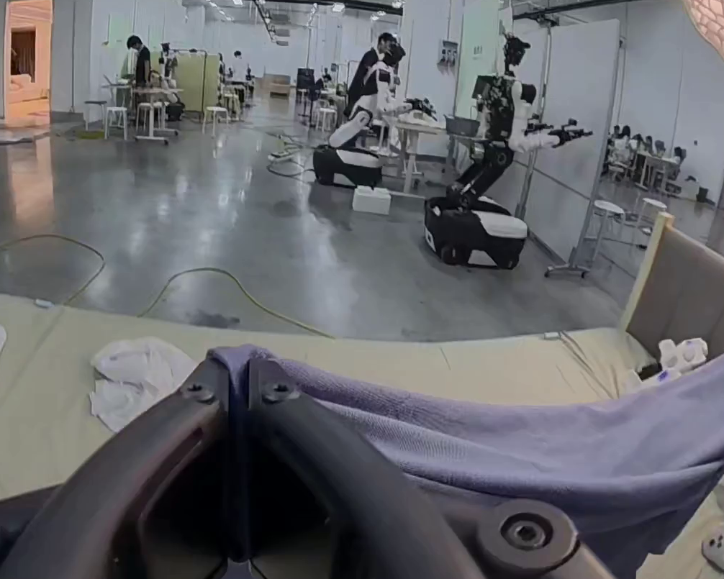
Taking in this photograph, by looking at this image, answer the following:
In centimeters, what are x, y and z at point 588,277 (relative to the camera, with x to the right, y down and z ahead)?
(174.9, 1.0, 292.7)

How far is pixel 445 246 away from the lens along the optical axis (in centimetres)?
275.2

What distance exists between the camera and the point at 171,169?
3.741 metres

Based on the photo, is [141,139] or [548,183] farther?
[141,139]

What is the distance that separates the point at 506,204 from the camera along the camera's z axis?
12.738ft

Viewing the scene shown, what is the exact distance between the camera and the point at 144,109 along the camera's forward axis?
491.1 cm

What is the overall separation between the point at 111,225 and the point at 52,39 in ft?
16.531

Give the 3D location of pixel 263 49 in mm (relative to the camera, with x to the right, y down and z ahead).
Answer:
(-1492, -3992, 5835)

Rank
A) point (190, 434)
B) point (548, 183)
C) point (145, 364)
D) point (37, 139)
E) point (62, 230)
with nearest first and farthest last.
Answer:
point (190, 434), point (145, 364), point (62, 230), point (548, 183), point (37, 139)

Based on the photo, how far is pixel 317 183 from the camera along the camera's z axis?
4.091 m

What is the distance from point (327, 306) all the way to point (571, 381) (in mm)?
1308

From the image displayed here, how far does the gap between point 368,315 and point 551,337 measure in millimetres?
1044

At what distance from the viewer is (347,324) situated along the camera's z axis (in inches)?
77.74

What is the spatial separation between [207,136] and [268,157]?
4.418 ft

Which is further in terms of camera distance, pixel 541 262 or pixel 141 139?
pixel 141 139

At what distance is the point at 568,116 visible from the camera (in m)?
2.819

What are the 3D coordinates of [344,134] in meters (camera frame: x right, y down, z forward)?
(-0.136, -1.537, 3.891)

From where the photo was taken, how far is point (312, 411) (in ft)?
0.295

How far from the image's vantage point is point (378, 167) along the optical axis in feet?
12.723

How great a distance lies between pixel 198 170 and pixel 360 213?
1790 mm

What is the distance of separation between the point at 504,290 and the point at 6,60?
7670 millimetres

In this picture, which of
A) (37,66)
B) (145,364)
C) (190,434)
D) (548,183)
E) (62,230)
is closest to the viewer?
(190,434)

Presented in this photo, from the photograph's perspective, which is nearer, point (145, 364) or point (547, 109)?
point (145, 364)
